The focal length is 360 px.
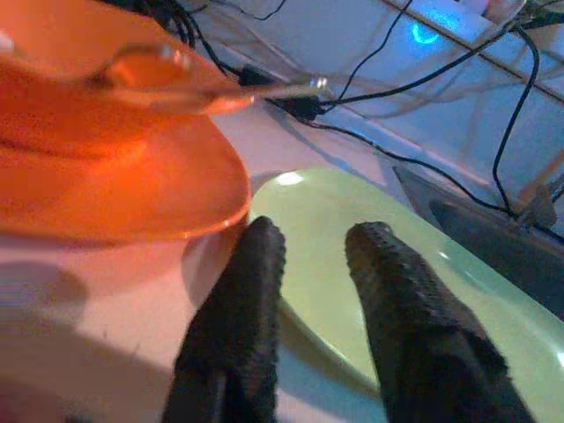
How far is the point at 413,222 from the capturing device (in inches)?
12.97

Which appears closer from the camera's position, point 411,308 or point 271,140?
point 411,308

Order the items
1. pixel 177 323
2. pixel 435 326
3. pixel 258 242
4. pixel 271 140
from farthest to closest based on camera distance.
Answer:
pixel 271 140 → pixel 177 323 → pixel 258 242 → pixel 435 326

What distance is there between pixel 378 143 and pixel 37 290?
0.547m

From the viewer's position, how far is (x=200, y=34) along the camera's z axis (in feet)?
1.681

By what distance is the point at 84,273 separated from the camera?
13.9cm

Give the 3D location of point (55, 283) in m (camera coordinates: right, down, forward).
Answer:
(-0.085, 0.025, 0.130)

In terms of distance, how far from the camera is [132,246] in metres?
0.161

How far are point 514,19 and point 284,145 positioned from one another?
1.297 feet

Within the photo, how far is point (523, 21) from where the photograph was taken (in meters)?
0.503

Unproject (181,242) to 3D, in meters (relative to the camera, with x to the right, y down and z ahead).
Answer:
(-0.052, 0.014, 0.177)

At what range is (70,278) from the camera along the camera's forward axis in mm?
134

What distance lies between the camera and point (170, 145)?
0.240m

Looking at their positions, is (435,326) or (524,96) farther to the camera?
(524,96)

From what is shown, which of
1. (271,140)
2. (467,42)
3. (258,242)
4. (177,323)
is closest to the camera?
(258,242)

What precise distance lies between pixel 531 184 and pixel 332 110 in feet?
1.247

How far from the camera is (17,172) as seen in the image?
0.508 feet

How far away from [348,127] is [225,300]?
1.807 feet

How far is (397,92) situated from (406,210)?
26.0 centimetres

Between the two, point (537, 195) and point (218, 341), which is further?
point (537, 195)

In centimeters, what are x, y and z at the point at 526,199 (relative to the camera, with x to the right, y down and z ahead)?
(43.0, -2.7, 64.3)

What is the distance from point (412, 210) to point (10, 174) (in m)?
0.377

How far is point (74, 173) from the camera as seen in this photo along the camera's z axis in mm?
174
